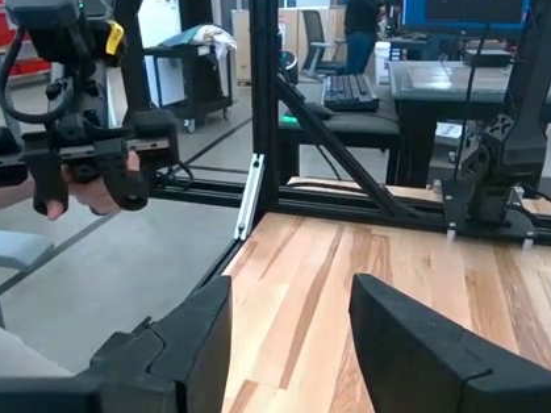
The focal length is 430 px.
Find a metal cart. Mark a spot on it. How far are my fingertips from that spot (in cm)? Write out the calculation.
Where the fingertips would meet: pixel (292, 293), depth ≈ 10.9 cm
Metal cart: pixel (190, 108), depth ≈ 384.3 cm
Forward = object depth - fingertip depth = 384.3 - 10.9 = 373.4 cm
Right of the fingertips ≈ -56.2 cm
Down from the fingertips ≈ -102.9 cm
Straight-line distance = √(forward² + right² + down²) = √(373.4² + (-56.2)² + (-102.9)²) = 391.4 cm
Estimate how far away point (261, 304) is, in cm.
53.4
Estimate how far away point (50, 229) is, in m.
2.57
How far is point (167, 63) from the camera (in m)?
3.81
